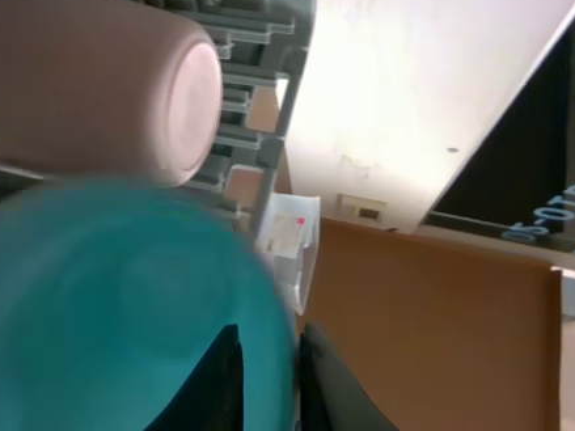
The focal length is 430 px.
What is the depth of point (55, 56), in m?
0.118
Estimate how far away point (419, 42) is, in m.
0.566
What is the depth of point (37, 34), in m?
0.120
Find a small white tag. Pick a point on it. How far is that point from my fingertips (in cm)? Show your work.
Where the fingertips would meet: at (270, 346), depth ≈ 9.5 cm
Small white tag: at (283, 243), depth ≈ 76.7 cm
Ahead = object depth − fingertip depth = 76.7 − 9.5 = 67.2 cm
Right of the fingertips ≈ 1.7 cm
Down from the fingertips ≈ 5.1 cm
Distance = √(ahead² + right² + down²) = √(67.2² + 1.7² + 5.1²) = 67.4 cm
